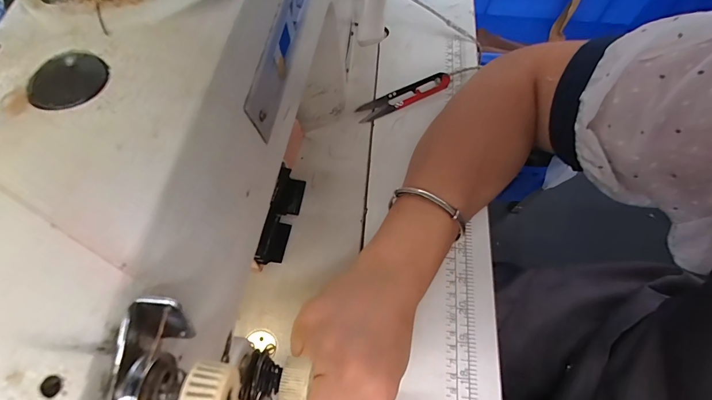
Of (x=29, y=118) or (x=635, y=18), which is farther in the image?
(x=635, y=18)

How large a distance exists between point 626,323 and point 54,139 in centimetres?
49.5

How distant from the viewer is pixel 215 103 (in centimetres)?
11.5

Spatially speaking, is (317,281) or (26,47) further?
(317,281)

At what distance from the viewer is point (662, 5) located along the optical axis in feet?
2.17

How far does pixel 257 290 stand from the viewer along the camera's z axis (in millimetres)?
298

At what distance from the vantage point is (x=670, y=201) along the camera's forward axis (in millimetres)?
262

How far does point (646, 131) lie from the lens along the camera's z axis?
0.24 meters

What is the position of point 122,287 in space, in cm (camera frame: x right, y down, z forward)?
(-5.7, 2.1, 8.7)

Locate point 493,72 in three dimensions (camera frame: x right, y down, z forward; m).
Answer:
(0.119, -0.111, 0.312)

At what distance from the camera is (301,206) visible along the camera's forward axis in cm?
32.8

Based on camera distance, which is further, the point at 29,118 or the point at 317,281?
the point at 317,281

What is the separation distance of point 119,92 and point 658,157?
0.30 m

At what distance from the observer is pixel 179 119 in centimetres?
10.5

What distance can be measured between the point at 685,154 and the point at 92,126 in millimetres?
309

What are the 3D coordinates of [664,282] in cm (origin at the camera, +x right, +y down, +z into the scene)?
(36.6, 9.8, 42.5)

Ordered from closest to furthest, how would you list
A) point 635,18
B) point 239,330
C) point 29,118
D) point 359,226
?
point 29,118 → point 239,330 → point 359,226 → point 635,18

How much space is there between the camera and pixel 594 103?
24.1 cm

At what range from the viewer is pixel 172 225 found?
0.10 meters

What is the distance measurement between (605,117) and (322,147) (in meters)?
0.23

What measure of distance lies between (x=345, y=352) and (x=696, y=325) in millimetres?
250

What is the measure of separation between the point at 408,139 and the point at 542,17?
681mm

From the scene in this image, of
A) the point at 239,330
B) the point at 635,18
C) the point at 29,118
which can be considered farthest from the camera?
the point at 635,18
